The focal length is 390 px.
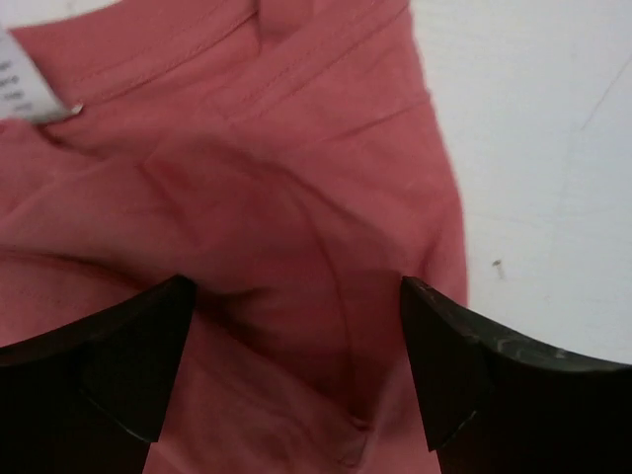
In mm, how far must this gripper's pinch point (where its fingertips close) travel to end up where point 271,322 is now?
18

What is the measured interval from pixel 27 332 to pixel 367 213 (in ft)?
0.41

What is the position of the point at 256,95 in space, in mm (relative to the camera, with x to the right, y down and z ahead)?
(-19, -53, 141)

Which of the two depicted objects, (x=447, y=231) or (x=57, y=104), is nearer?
(x=57, y=104)

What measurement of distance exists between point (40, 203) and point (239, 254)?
68mm

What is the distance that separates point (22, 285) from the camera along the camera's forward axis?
131 millimetres

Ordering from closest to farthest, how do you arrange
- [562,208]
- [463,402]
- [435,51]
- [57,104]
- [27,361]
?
[27,361] < [463,402] < [57,104] < [435,51] < [562,208]

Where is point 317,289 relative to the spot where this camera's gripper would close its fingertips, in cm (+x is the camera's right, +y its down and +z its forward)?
(0.9, 0.2, 0.2)

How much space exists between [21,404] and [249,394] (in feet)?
0.32

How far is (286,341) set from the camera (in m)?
0.15

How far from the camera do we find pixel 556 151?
0.573ft

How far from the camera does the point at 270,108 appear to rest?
141 mm

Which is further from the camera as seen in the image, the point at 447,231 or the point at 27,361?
the point at 447,231

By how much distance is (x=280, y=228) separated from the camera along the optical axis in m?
0.15

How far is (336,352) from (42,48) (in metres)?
0.16

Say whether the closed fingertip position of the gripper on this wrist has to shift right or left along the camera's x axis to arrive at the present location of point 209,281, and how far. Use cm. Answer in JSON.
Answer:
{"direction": "left", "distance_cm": 3.2}

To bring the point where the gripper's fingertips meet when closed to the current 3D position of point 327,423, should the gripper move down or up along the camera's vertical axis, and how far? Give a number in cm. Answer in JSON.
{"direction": "down", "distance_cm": 5.6}

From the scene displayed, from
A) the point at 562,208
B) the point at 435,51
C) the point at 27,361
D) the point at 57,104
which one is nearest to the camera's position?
the point at 27,361

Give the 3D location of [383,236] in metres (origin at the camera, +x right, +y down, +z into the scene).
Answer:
(0.029, -0.002, 0.149)

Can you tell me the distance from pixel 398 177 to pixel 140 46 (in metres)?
0.11

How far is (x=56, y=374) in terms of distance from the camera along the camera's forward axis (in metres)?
0.07

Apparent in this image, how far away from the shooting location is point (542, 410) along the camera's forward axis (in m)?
0.06

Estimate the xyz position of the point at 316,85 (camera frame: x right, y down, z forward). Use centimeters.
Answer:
(0.3, -5.7, 14.2)

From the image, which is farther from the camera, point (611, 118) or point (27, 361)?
point (611, 118)

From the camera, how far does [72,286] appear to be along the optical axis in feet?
0.44

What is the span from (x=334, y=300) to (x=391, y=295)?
0.02 meters

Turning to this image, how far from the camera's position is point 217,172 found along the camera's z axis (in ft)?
0.47
